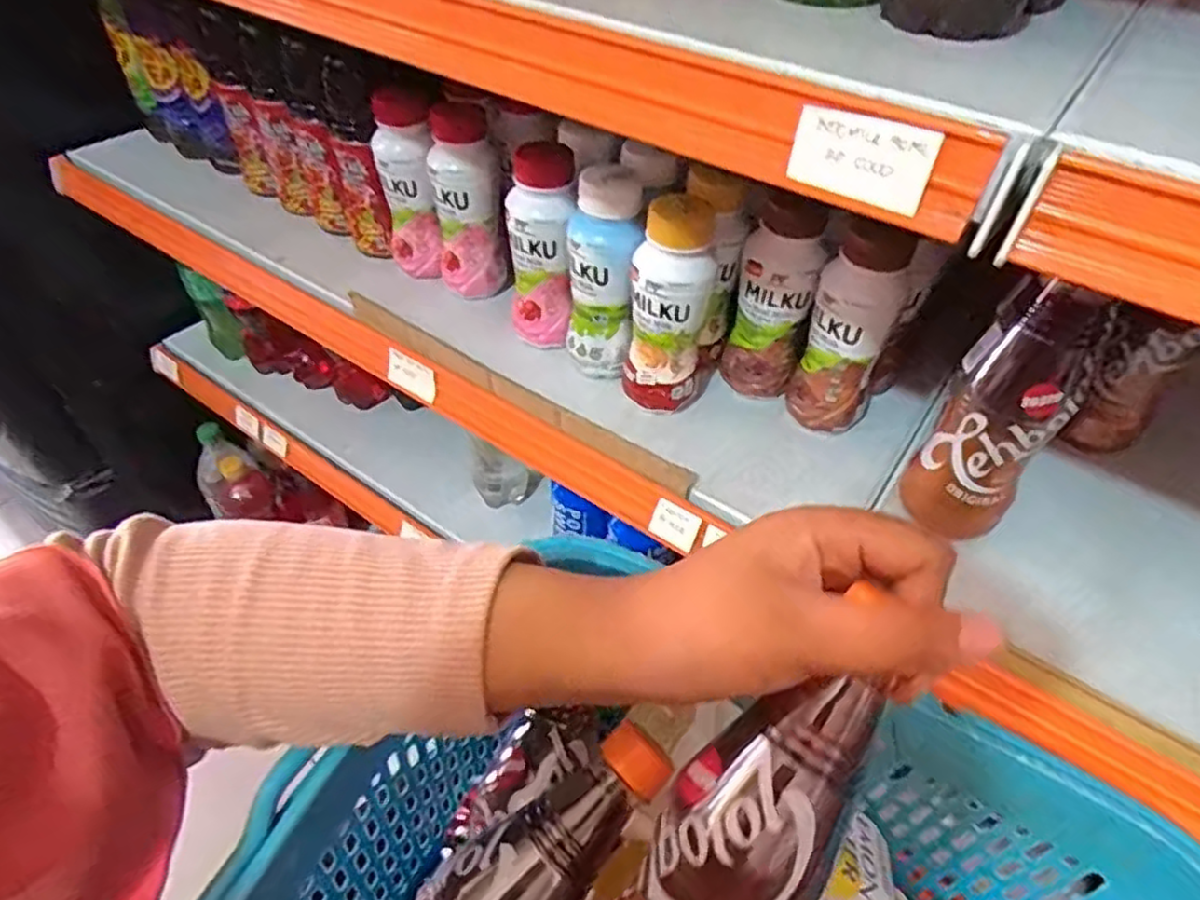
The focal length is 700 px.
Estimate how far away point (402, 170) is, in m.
0.527
